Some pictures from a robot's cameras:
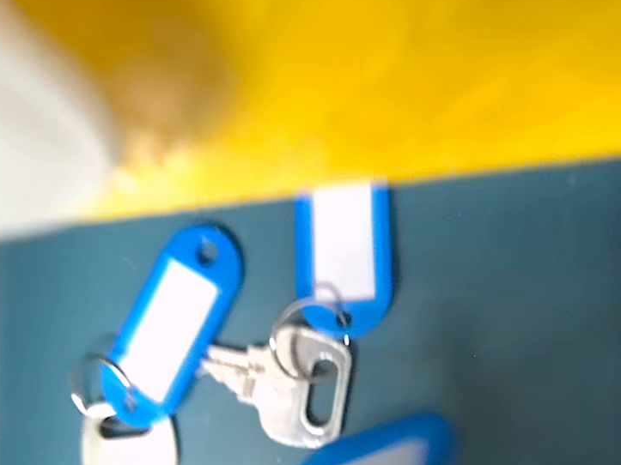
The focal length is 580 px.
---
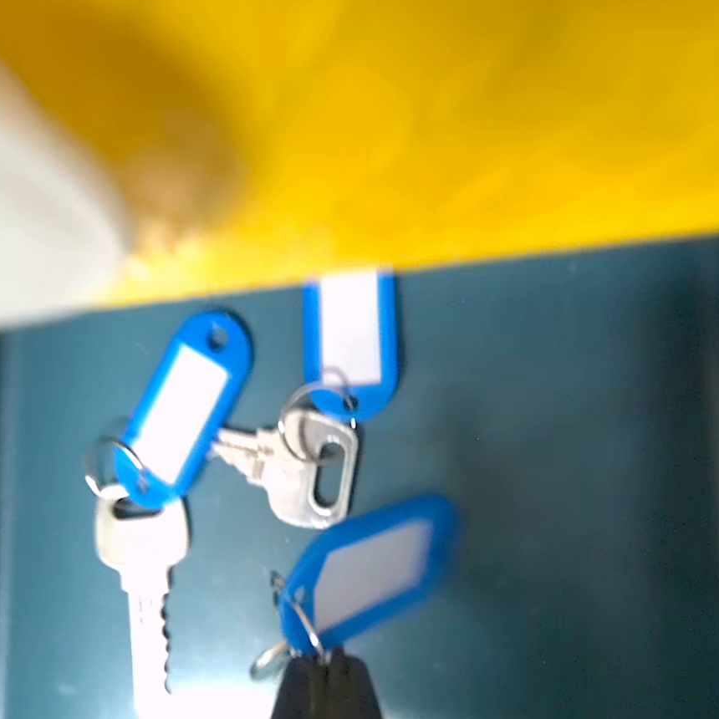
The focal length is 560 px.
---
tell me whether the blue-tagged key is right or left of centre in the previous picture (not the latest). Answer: Left
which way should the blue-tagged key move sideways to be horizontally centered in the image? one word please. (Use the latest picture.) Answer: Right
